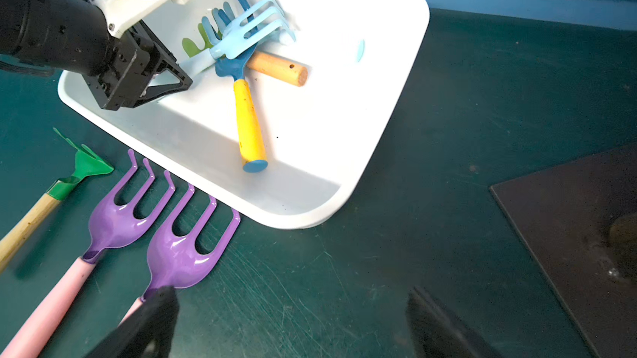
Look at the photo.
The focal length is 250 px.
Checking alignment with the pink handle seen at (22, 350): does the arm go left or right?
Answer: left
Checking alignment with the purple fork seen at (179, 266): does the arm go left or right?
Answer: left
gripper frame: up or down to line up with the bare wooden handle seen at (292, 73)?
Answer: up
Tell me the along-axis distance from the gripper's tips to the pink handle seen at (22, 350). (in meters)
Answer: roughly 0.066 m
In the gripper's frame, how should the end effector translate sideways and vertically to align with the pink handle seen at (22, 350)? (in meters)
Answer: left: 0.230 m, down: 0.147 m
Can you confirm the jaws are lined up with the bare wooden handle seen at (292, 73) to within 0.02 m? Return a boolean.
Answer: false
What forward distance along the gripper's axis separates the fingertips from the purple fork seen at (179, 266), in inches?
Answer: roughly 4.3 in
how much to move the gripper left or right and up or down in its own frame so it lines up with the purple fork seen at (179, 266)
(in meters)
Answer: left: 0.100 m, down: 0.098 m
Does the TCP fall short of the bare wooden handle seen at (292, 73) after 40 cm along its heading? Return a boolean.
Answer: false
